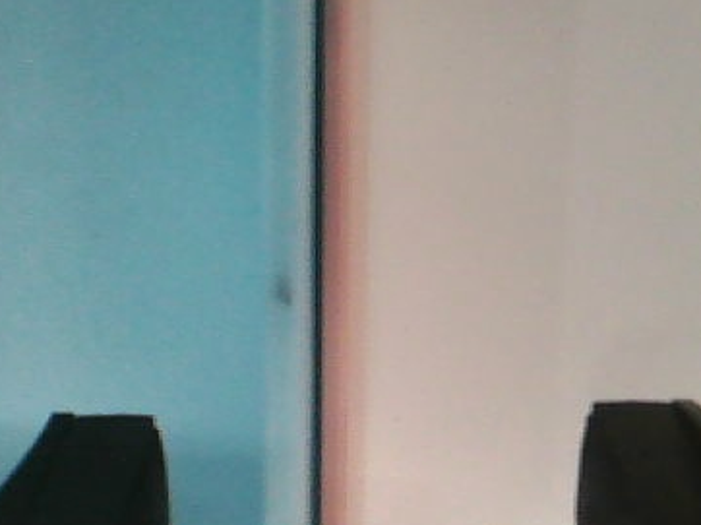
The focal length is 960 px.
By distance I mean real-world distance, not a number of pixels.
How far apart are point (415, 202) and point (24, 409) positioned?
0.111m

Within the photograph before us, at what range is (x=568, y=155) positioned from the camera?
22.7 cm

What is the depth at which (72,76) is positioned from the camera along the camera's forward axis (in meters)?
0.225

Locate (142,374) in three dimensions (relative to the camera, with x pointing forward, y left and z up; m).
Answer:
(0.246, 0.053, -0.028)

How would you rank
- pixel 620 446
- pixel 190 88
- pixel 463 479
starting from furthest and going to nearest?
pixel 463 479
pixel 190 88
pixel 620 446

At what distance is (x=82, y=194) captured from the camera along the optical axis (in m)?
0.232

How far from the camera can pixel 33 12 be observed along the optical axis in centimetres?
22.6

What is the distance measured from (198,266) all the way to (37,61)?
0.062m

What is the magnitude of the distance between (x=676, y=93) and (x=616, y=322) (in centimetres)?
5.6

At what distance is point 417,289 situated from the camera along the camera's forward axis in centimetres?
23.9

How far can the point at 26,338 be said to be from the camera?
24.0cm

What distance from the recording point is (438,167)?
0.232m

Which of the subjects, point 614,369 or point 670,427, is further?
point 614,369

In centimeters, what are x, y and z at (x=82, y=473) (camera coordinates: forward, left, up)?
(9.9, 2.7, -2.1)

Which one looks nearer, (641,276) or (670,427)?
(670,427)

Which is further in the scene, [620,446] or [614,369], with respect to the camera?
[614,369]

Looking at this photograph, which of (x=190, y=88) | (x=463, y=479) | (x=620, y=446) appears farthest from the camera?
(x=463, y=479)

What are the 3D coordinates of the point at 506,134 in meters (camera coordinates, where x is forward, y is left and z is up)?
(0.228, -0.037, 0.031)

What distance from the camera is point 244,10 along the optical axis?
217 mm

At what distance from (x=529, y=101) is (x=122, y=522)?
16.0 cm

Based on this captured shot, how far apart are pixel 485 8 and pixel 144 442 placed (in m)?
0.152

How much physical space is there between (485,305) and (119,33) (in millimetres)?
109

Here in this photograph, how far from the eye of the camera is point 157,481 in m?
0.109
